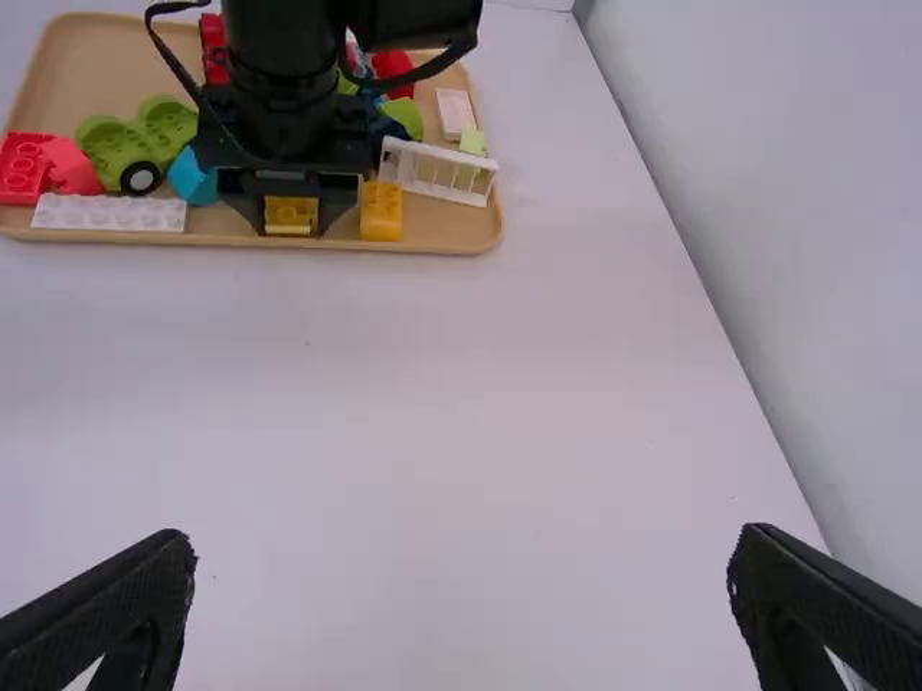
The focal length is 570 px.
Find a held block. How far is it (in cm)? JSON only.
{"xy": [293, 216], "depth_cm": 41.3}
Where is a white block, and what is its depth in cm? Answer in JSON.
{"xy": [107, 213], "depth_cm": 39.4}
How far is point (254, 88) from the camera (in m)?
0.29
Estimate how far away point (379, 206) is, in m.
0.44
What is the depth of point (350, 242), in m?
0.43
